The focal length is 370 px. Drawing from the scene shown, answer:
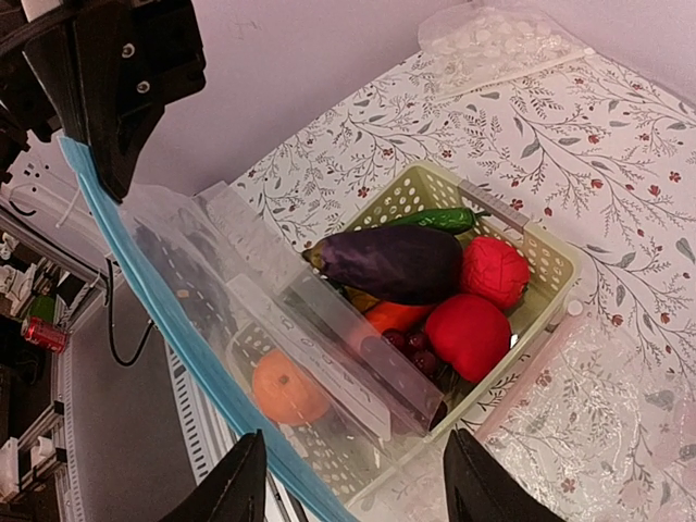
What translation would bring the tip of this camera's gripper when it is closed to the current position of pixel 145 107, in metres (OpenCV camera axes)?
(-0.093, -0.121, 0.046)

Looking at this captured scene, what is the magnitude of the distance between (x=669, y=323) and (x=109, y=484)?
79.5 centimetres

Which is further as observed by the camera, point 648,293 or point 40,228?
point 40,228

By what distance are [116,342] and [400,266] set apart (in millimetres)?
585

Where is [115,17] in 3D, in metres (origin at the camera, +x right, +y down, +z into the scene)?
(-0.088, -0.091, 0.100)

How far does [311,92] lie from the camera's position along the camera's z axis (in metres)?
0.662

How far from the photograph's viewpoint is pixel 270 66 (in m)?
0.593

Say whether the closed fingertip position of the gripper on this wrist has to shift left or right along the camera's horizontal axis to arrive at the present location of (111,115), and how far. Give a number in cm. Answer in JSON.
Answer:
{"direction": "left", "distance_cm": 8.2}

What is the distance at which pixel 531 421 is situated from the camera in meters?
0.286

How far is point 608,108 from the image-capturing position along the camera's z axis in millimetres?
397

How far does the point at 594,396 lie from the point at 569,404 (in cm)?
2.5

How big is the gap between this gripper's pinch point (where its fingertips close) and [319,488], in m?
0.029

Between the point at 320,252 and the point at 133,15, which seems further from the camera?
the point at 320,252

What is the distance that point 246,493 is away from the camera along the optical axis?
7.4cm

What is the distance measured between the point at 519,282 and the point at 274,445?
27.2cm

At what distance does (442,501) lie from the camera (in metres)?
0.282

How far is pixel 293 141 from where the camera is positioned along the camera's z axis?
645mm

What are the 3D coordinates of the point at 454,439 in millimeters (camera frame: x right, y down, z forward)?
(27, 47, 85)

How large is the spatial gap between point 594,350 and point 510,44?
1.609 ft

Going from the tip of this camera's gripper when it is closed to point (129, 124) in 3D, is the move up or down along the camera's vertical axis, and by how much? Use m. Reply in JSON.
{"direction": "up", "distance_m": 0.111}

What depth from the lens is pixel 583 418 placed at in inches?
10.42

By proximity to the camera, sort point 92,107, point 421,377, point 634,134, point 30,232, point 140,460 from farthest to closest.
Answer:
point 30,232 → point 140,460 → point 634,134 → point 421,377 → point 92,107

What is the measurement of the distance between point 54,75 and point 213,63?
0.543 metres

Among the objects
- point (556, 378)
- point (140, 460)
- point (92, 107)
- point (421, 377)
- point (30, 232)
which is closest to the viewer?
point (92, 107)

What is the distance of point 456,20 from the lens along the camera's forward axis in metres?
0.559

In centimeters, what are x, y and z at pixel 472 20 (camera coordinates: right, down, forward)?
(21.9, -42.7, 54.4)

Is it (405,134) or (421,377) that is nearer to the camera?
(421,377)
